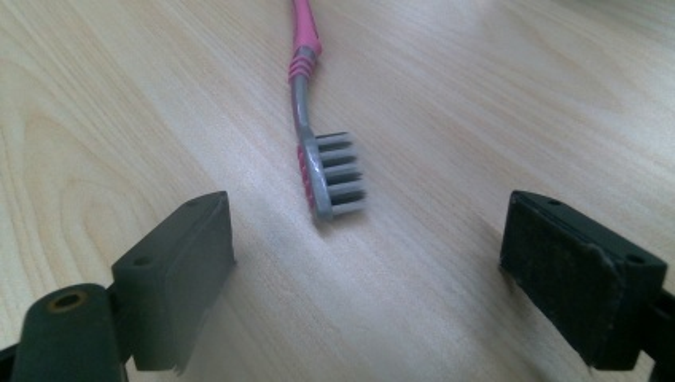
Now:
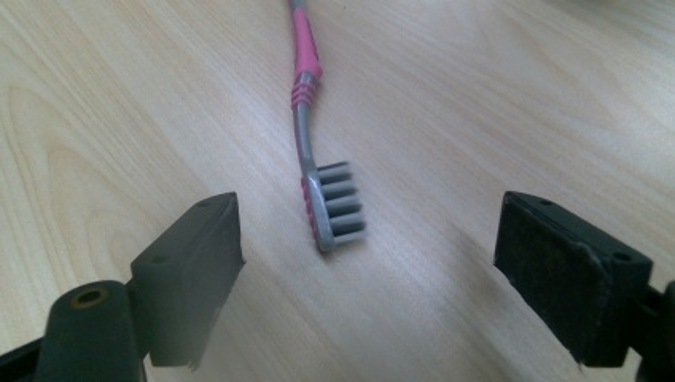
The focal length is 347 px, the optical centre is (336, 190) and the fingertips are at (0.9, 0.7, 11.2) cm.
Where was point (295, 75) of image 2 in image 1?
[294, 51]
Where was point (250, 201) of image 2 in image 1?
[241, 173]
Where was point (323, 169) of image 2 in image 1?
[322, 137]
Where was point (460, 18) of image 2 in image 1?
[461, 8]
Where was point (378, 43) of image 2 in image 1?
[378, 28]
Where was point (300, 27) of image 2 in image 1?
[299, 5]
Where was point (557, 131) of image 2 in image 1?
[563, 112]
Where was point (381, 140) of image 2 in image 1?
[381, 116]
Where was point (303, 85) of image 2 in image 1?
[302, 58]
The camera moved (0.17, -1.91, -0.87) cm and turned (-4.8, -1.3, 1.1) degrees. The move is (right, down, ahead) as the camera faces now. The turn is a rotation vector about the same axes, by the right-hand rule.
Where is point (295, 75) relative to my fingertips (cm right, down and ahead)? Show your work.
In image 1: (294, 51)
Lens distortion: small
Without the rotation = (294, 51) rotated by (4.8, 1.3, -1.1) degrees = (297, 17)
Disparity in y = 17 - 75 = -58 px
Pixels from centre = 17 - 190 = -173 px
Depth = (focal length * move down - pixels from centre * move ahead) / disparity = (347 * (-1.91) - (-173) * (-0.87)) / (-58) = (-662.77 - 150.51) / (-58) = -813.28 / (-58) = 14.0 cm
Right of the camera = (x - centre x) * depth / focal length = (295 - 336) * 14.0 / 347 = -1.7 cm
Down from the camera = (y - centre y) * depth / focal length = (75 - 190) * 14.0 / 347 = -4.6 cm
Offset = (right, down, depth) - fingertips = (-1.7, -4.6, 14.0) - (0.9, 0.7, 11.2) = (-2.6, -5.3, 2.8) cm
Between the fingers? no
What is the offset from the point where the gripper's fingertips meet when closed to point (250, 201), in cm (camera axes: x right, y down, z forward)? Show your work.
In image 1: (241, 173)
Lens distortion: small
Without the rotation = (241, 173) rotated by (4.8, 1.3, -1.1) degrees = (248, 146)
Disparity in y = 146 - 201 = -55 px
Pixels from centre = 146 - 190 = -44 px
Depth = (focal length * move down - pixels from centre * move ahead) / disparity = (347 * (-1.91) - (-44) * (-0.87)) / (-55) = (-662.77 - 38.28) / (-55) = -701.05 / (-55) = 12.7 cm
Right of the camera = (x - centre x) * depth / focal length = (250 - 336) * 12.7 / 347 = -3.1 cm
Down from the camera = (y - centre y) * depth / focal length = (201 - 190) * 12.7 / 347 = 0.4 cm
Offset = (right, down, depth) - fingertips = (-3.1, 0.4, 12.7) - (0.9, 0.7, 11.2) = (-4.0, -0.3, 1.5) cm
Between the fingers? maybe
